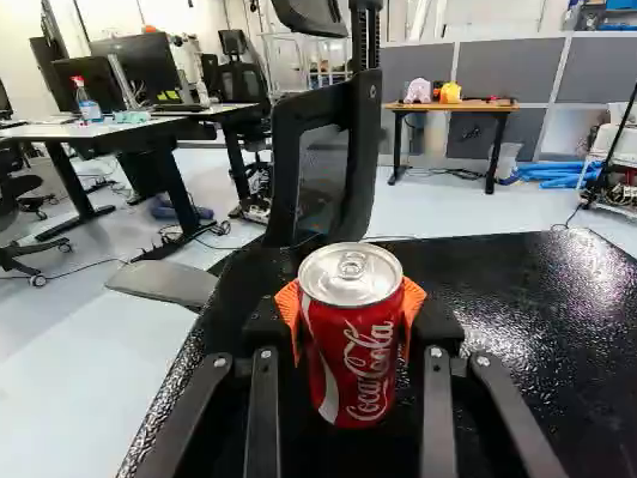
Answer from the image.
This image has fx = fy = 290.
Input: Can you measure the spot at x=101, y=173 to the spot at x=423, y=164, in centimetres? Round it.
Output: My estimate is 378 cm.
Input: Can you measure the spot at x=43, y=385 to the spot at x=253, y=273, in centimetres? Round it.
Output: My estimate is 139 cm.
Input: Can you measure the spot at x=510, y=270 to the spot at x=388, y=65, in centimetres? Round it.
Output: My estimate is 288 cm.
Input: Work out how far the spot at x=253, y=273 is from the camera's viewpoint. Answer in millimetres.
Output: It's 350 mm away.
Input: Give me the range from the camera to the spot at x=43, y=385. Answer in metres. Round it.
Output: 1.18 m.
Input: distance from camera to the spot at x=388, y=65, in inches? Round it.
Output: It's about 102 in away.
